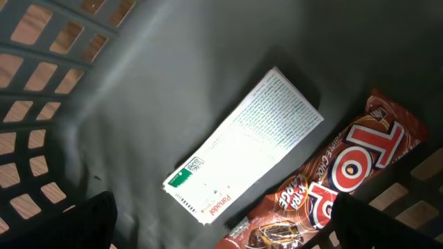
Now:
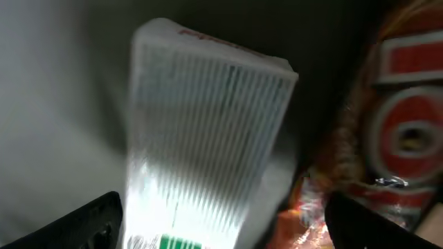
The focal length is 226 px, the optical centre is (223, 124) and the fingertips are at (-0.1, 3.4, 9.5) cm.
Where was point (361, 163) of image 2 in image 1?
[326, 173]
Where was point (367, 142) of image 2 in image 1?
[332, 165]
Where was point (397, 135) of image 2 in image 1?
[346, 165]
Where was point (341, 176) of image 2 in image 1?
[315, 177]
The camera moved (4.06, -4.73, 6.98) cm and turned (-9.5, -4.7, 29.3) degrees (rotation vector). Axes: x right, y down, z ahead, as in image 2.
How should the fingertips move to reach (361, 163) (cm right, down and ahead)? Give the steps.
In image 1: (326, 173)
Lens distortion: small
Corrected for the turn = (326, 173) rotated by (9.5, 4.7, -29.3) degrees = (350, 74)
Disparity in y = 74 - 163 = -89 px
Pixels from centre = 74 - 124 = -50 px
Depth = (focal length · move down - pixels from centre · move ahead) / disparity = (226 · (-4.73) - (-50) · 6.98) / (-89) = (-1068.98 - (-349)) / (-89) = -719.98 / (-89) = 8.1 cm
Right of the camera = (x - centre x) · depth / focal length = (361 - 223) · 8.1 / 226 = 4.9 cm
Down from the camera = (y - centre y) · depth / focal length = (163 - 124) · 8.1 / 226 = 1.4 cm
Offset = (right, down, depth) - fingertips = (4.9, 1.4, 8.1) - (-0.1, 3.4, 9.5) = (5.0, -2.0, -1.4) cm
Between the fingers? no
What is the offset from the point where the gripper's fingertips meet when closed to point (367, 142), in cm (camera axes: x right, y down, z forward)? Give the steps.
In image 1: (332, 165)
Lens distortion: small
Corrected for the turn = (332, 165) rotated by (9.5, 4.7, -29.3) degrees = (353, 64)
Disparity in y = 64 - 142 = -78 px
Pixels from centre = 64 - 124 = -60 px
Depth = (focal length · move down - pixels from centre · move ahead) / disparity = (226 · (-4.73) - (-60) · 6.98) / (-78) = (-1068.98 - (-418.8)) / (-78) = -650.18 / (-78) = 8.3 cm
Right of the camera = (x - centre x) · depth / focal length = (367 - 223) · 8.3 / 226 = 5.3 cm
Down from the camera = (y - centre y) · depth / focal length = (142 - 124) · 8.3 / 226 = 0.7 cm
Offset = (right, down, depth) - fingertips = (5.3, 0.7, 8.3) - (-0.1, 3.4, 9.5) = (5.4, -2.7, -1.2) cm
Between the fingers? no
